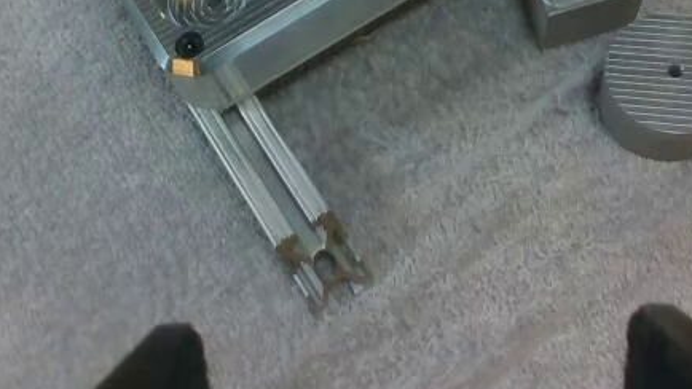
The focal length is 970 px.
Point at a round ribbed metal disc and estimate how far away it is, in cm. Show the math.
Location: (675, 82)
Opposite edges: (658, 158), (687, 17)
Apparent span = √((687 − 658)² + (158 − 17)²) = 144 px
True span ≈ 5.3 cm
Distance = focal length × true span ÷ apparent span = 970 × 5.3 ÷ 144 = 35.7 cm
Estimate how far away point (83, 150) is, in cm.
39.7
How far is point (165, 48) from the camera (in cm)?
34.8
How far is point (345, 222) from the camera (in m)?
0.373
